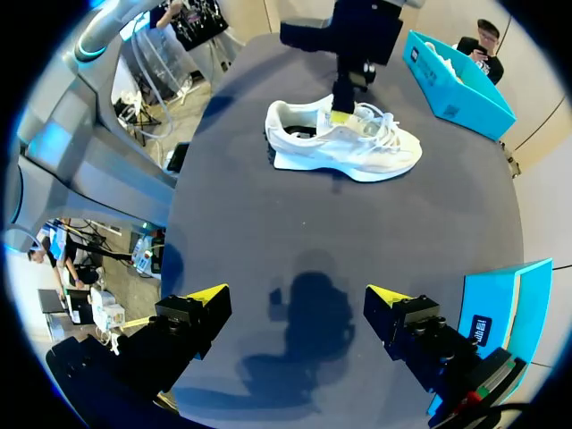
Q1. Figure out whether pixel (323, 170) or pixel (272, 121) is nearer the camera.
A1. Pixel (272, 121)

Q2. Figure out whether pixel (347, 328) or pixel (289, 74) is nearer the camera.
A2. Pixel (347, 328)

Q3. Figure out whether pixel (403, 260) or pixel (416, 320) is nearer the camera.
A3. Pixel (416, 320)

Q4. the depth at pixel (241, 325)? Roughly is fine.
A4. About 288 mm

Q5. How distant is pixel (403, 260) from pixel (241, 325)? Roughly is fine.
A5. About 309 mm

Q6. If you measured straight from pixel (416, 320) to pixel (289, 74) with a ruler, what would you get? Roughly is fine.
A6. About 600 mm

Q7. Length of the straight line joining pixel (323, 170) and pixel (272, 121)? Roughly is fine.
A7. About 133 mm

